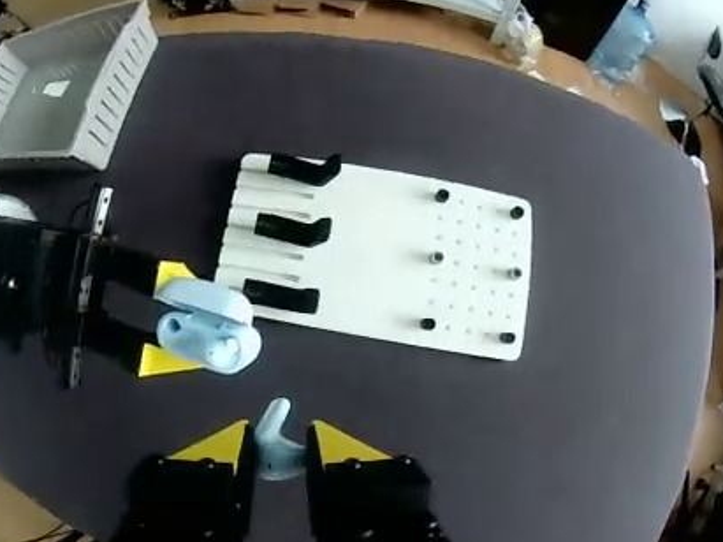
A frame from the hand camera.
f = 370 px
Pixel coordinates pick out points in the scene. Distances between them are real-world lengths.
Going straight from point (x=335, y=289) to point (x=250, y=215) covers 4.2 inches.
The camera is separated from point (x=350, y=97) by 14.8 inches.
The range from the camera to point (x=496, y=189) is 14.3 inches.
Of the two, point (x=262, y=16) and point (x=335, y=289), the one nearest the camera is point (x=335, y=289).
